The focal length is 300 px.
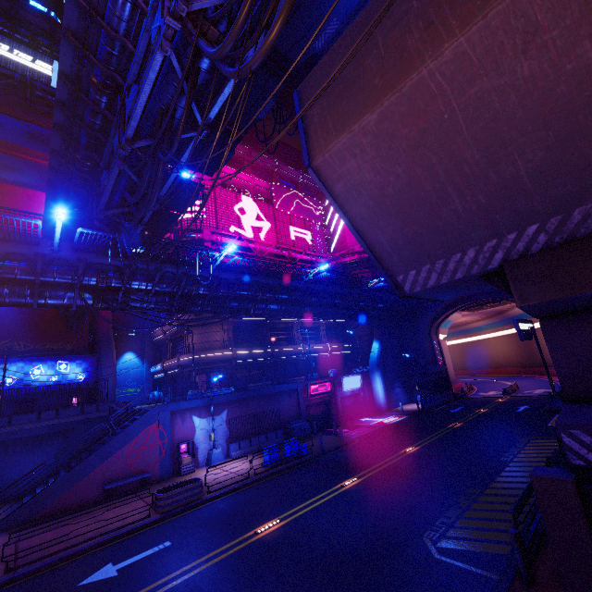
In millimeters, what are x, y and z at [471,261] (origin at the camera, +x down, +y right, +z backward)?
(-915, 4622, -7805)

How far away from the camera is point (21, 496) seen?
1947 centimetres

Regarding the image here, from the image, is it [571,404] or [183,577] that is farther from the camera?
[183,577]

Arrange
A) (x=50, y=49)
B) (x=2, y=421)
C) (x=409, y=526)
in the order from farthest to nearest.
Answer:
(x=50, y=49)
(x=2, y=421)
(x=409, y=526)

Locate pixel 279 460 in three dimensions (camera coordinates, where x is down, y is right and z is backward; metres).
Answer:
(10.48, -1.03, -18.89)

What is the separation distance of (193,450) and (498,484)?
17.8 metres

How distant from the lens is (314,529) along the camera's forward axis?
1105 cm

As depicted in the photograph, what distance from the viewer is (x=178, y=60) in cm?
838

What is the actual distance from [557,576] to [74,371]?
34.5 m

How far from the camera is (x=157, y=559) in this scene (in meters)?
10.5

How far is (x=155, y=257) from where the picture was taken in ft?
53.6

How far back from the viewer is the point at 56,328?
28.7m

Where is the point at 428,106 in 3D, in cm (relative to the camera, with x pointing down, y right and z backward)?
(-392, 275, -614)

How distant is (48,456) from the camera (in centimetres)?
2080

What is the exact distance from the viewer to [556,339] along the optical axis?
22.7 ft

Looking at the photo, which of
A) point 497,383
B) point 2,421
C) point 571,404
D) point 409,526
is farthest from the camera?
point 497,383

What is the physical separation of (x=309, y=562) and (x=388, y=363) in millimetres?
30121

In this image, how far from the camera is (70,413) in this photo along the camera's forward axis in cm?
2227

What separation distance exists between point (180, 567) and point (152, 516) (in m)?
5.02

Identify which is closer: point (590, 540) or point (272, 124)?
point (590, 540)

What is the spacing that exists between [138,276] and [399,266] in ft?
46.6

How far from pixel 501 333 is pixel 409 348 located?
111 feet

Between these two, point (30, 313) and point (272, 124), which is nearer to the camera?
point (30, 313)
